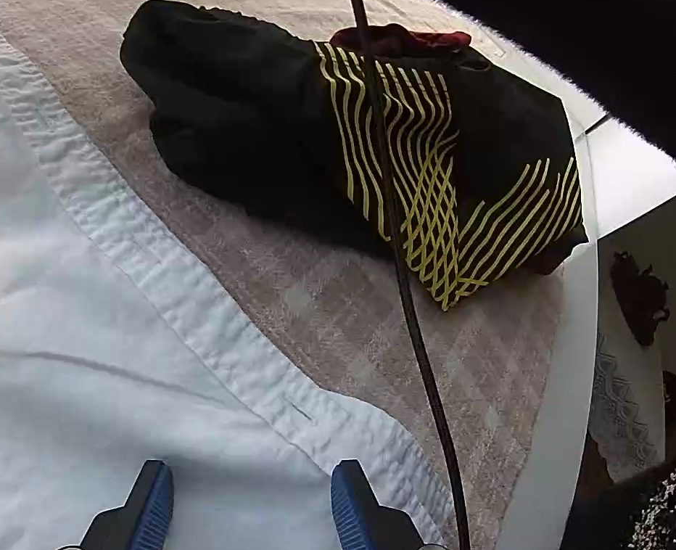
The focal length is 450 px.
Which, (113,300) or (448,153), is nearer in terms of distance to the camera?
(113,300)

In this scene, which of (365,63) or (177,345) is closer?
(177,345)

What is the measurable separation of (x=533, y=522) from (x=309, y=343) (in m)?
0.166

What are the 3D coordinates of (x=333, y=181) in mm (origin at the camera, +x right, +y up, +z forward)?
(-1, 41, 190)

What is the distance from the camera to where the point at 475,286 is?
0.240m

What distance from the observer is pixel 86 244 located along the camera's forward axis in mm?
130

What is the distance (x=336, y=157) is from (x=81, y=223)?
106 mm

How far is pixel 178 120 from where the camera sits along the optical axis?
160 millimetres

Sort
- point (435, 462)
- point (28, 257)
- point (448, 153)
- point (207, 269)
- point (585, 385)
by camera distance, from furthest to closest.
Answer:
1. point (585, 385)
2. point (448, 153)
3. point (435, 462)
4. point (207, 269)
5. point (28, 257)

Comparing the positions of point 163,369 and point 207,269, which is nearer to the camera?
point 163,369

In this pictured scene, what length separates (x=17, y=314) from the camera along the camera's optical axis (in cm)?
10.8

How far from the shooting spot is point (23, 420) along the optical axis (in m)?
0.094

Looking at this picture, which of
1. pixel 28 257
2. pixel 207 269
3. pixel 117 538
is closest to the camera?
pixel 117 538

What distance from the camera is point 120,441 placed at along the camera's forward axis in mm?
106

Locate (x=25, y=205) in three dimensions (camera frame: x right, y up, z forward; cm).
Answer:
(-10.2, 2.8, 12.2)

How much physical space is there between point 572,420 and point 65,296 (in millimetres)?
311

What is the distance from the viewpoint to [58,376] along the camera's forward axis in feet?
0.338

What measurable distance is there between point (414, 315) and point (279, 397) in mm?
94

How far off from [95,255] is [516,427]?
0.734 feet

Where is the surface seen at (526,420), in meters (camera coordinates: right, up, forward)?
(0.114, -0.079, 0.236)

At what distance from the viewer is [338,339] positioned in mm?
180

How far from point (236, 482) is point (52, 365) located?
64mm

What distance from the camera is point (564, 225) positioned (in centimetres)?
26.9
